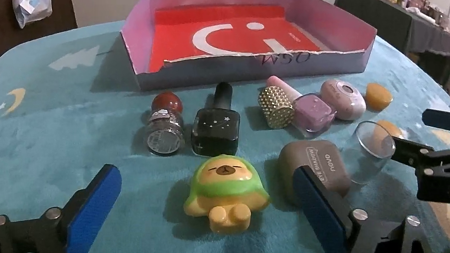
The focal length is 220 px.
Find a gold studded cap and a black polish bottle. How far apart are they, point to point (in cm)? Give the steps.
Gold studded cap: pixel (277, 106), depth ≈ 17.1 cm
Black polish bottle: pixel (216, 128), depth ≈ 15.7 cm
Gap in the image plane ≈ 5.2 cm
Depth gap = 17.1 - 15.7 = 1.4 cm
Straight-line distance = √(gap in the image plane² + depth gap²) = √(5.2² + 1.4²) = 5.4 cm
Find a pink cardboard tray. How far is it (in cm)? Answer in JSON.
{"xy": [335, 64], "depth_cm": 23.3}
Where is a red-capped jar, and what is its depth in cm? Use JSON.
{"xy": [165, 124], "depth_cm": 15.1}
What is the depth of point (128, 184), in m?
0.141
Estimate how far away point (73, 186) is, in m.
0.135
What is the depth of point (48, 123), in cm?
18.7
